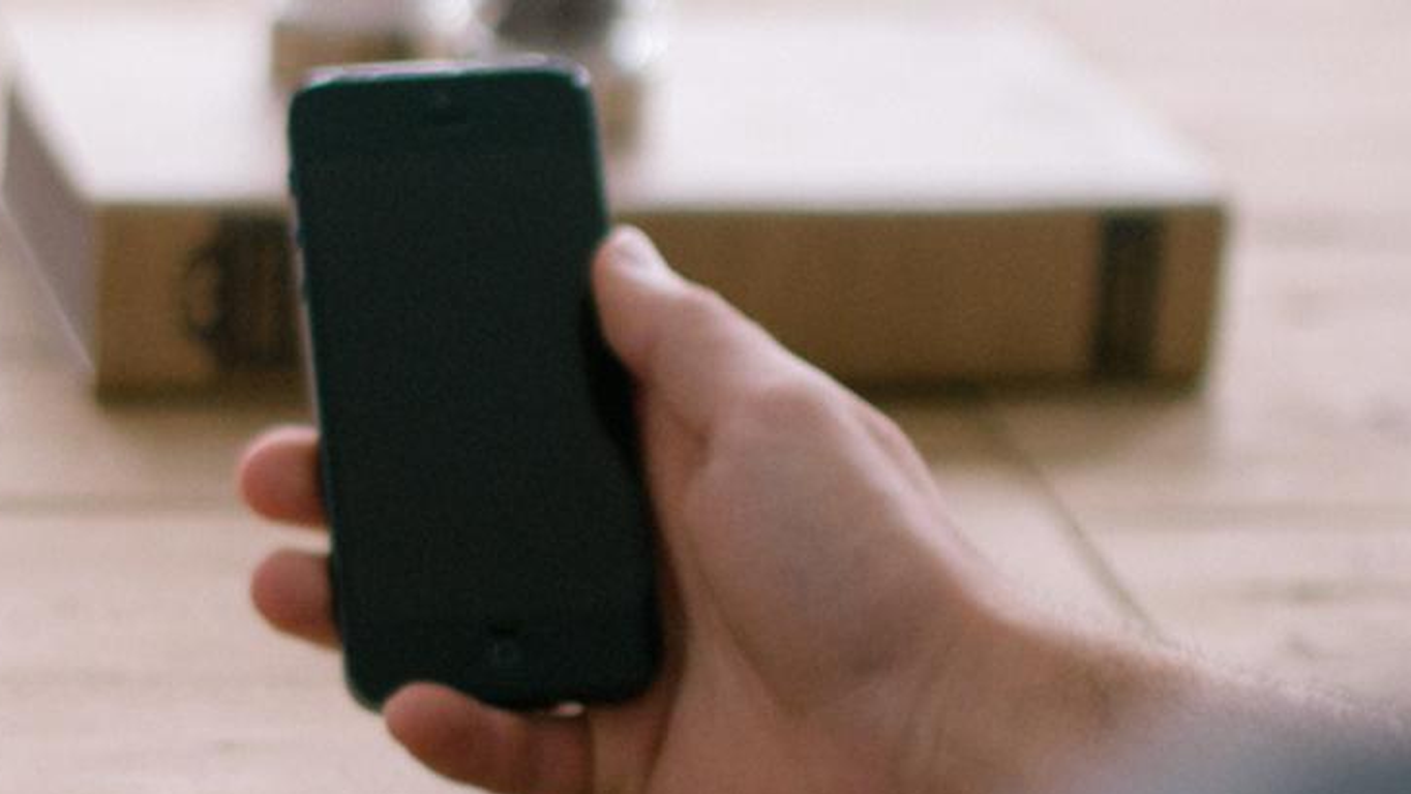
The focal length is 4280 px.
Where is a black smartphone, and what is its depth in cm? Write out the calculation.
Location: (469, 388)
Edges: (422, 68), (521, 707)
Span in pixels = √((521 − 422)² + (707 − 68)²) = 647 px
True span ≈ 12.2 cm
Depth = focal length × true span / span in pixels = 4280 × 12.2 / 647 = 80.7 cm
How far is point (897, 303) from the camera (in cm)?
106.1
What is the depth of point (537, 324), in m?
0.812
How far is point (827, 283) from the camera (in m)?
1.054
